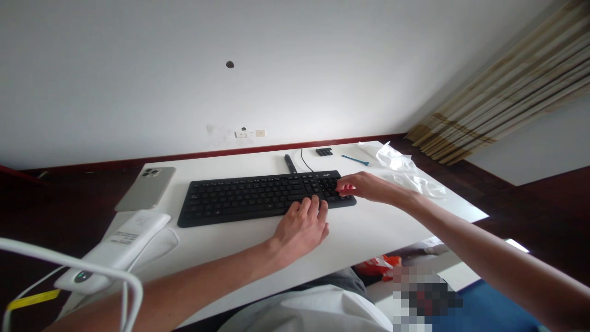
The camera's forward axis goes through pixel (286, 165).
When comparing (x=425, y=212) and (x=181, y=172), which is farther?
(x=181, y=172)

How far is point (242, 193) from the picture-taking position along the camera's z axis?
0.364m

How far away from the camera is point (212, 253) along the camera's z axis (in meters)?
0.277

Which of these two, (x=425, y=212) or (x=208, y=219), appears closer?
(x=425, y=212)

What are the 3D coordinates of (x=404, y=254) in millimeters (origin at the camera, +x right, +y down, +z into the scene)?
(754, 754, 912)

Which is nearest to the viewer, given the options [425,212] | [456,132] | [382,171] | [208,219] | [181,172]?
[425,212]

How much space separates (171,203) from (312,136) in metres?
1.400

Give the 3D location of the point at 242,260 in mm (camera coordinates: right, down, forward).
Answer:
(-70, 198, 223)

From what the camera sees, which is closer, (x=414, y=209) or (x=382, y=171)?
(x=414, y=209)

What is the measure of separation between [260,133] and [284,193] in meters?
1.103

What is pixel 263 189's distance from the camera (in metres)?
0.377

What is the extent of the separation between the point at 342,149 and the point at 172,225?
0.595 metres

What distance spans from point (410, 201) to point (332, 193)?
0.165 m

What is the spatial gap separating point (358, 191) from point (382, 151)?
33.7cm

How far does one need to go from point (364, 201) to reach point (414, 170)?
0.999 ft

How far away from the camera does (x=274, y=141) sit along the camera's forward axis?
1444mm

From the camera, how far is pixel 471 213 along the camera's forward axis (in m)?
0.399

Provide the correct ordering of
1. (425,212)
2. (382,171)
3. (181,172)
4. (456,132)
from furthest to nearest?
(456,132)
(382,171)
(181,172)
(425,212)

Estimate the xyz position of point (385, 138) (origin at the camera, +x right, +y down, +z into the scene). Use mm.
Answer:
(1458, -535, 2118)

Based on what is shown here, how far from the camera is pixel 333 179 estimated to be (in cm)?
42.9

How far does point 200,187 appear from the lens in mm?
367

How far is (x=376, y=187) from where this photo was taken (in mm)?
293

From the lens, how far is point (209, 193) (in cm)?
35.5
